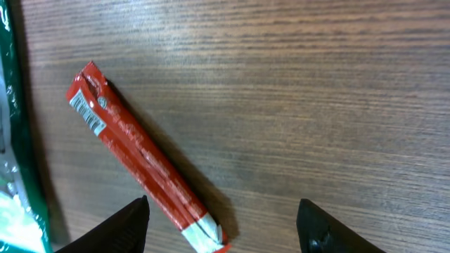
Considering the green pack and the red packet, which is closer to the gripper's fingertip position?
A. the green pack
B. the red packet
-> B.
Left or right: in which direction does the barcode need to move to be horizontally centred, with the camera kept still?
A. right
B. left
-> A.
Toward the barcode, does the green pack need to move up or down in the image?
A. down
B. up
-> B.
